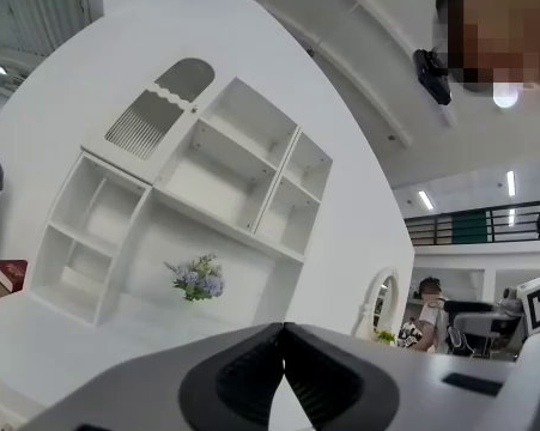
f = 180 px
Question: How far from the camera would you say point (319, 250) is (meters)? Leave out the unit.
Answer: 1.1

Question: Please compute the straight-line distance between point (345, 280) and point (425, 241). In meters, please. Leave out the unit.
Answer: 4.0

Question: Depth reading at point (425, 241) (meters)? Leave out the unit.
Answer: 3.6

